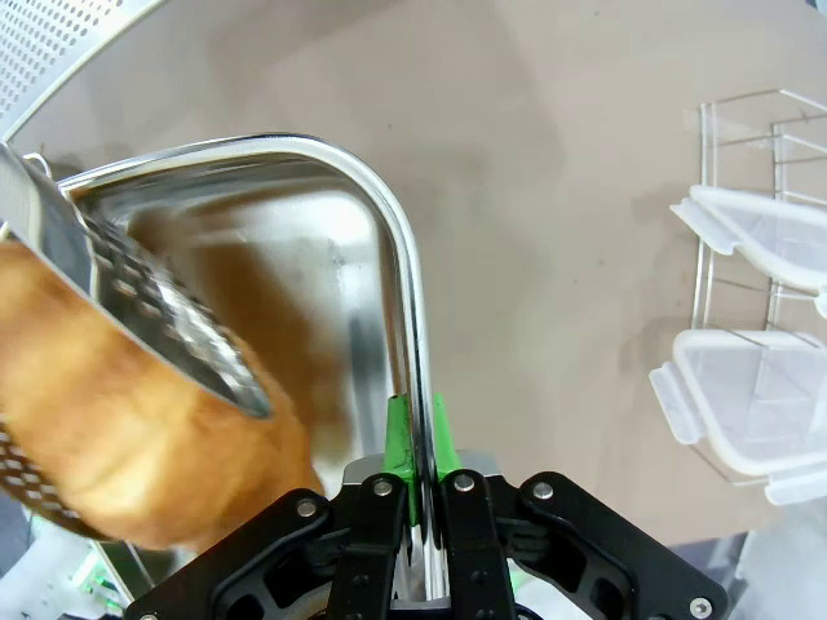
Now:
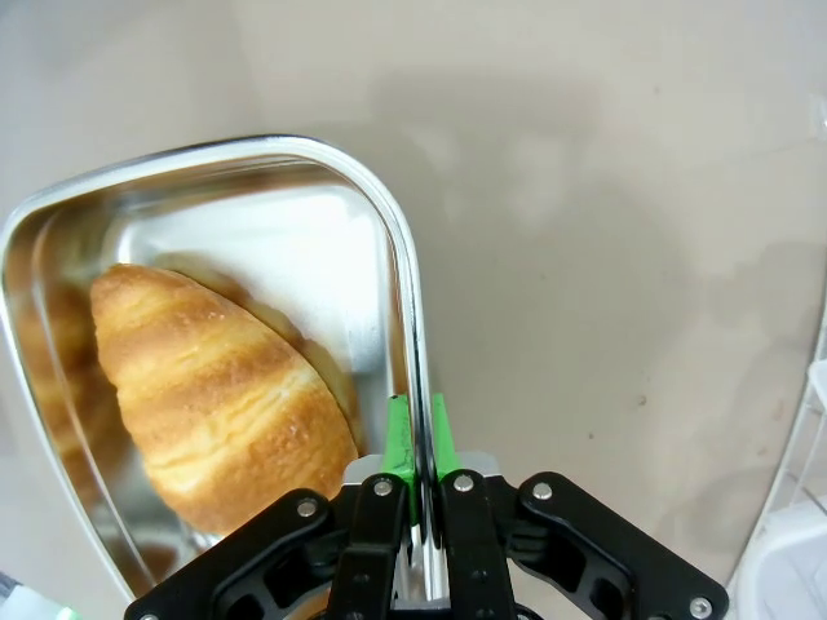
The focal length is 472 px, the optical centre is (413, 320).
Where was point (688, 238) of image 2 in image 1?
[617, 177]
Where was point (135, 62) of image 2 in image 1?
[337, 67]
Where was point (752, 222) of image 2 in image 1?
[651, 171]
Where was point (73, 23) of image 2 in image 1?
[285, 33]
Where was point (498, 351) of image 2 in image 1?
[527, 229]
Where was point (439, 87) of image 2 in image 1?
[503, 103]
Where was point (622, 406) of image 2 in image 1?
[591, 263]
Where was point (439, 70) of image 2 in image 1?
[503, 95]
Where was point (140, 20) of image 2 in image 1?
[341, 43]
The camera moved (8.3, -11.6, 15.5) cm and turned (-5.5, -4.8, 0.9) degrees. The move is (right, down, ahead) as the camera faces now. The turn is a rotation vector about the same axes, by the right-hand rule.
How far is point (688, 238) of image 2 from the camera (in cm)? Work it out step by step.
Match in image 1: (617, 177)
Lens distortion: too large to triangulate
Depth by eye: about 15.5 cm
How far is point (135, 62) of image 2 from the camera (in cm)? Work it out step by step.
Match in image 1: (337, 67)
Lens distortion: too large to triangulate
Depth by eye: about 15.3 cm
